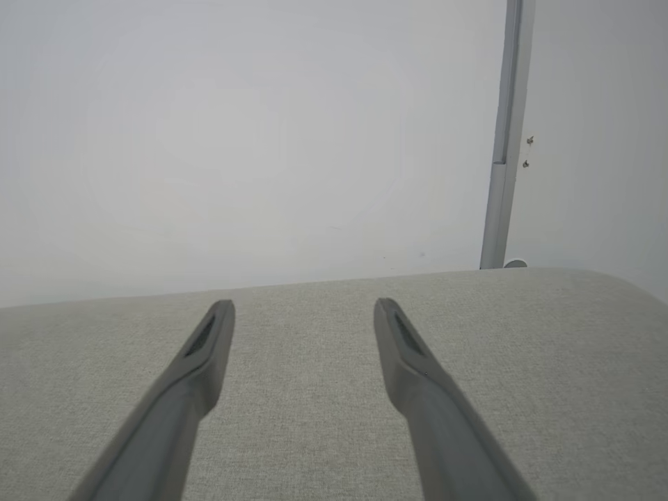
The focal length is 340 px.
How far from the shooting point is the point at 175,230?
59.2 centimetres

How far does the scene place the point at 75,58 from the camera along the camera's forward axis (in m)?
0.471

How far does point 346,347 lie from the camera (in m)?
0.328

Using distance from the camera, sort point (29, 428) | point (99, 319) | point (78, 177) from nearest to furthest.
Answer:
1. point (29, 428)
2. point (99, 319)
3. point (78, 177)

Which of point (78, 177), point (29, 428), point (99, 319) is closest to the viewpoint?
point (29, 428)

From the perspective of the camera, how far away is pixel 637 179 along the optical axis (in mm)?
657

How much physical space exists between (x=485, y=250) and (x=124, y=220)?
0.660 meters

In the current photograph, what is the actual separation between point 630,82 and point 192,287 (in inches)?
32.67

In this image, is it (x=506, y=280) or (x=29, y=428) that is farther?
(x=506, y=280)

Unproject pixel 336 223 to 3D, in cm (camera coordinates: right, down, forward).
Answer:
(0.3, -4.7, 61.1)

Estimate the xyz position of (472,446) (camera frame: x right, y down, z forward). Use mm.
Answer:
(24, 35, 63)

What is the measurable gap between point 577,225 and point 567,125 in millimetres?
193

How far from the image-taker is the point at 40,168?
52.9cm

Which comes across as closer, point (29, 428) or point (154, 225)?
point (29, 428)

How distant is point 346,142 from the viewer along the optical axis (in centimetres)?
55.6

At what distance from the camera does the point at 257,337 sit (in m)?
0.350

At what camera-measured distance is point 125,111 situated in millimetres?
508

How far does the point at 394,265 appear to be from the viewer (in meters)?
0.650

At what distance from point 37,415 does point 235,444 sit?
0.192m

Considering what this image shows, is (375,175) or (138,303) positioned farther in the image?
(375,175)

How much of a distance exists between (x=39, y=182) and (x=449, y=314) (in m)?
0.679

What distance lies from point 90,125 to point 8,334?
33.5 cm

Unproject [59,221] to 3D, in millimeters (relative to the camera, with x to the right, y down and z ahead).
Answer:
(-498, -52, 568)
